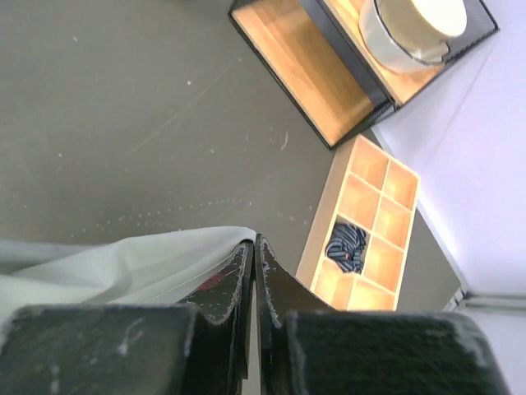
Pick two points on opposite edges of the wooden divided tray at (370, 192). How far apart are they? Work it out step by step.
Actual size ≈ 16.9 cm
Edges: (316, 211), (408, 241)
Size in pixels = √((408 − 316)² + (241 − 211)²) = 97 px
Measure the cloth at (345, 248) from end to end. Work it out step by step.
Actual size ≈ 7.4 cm
Edges: (343, 270), (349, 224)
Size in pixels = √((349 − 343)² + (270 − 224)²) = 46 px
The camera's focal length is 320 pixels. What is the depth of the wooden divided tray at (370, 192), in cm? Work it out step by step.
Distance from the camera = focal length × actual size ÷ size in pixels = 320 × 16.9 ÷ 97 = 55.8 cm
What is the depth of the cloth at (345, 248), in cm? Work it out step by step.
Distance from the camera = focal length × actual size ÷ size in pixels = 320 × 7.4 ÷ 46 = 51.5 cm
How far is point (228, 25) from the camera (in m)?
0.549
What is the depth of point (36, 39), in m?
0.416
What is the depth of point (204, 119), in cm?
49.2
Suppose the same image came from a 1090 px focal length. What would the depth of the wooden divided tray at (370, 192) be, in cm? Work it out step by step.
Distance from the camera = focal length × actual size ÷ size in pixels = 1090 × 16.9 ÷ 97 = 189.9 cm
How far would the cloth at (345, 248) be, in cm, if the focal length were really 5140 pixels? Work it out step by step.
Distance from the camera = focal length × actual size ÷ size in pixels = 5140 × 7.4 ÷ 46 = 826.9 cm
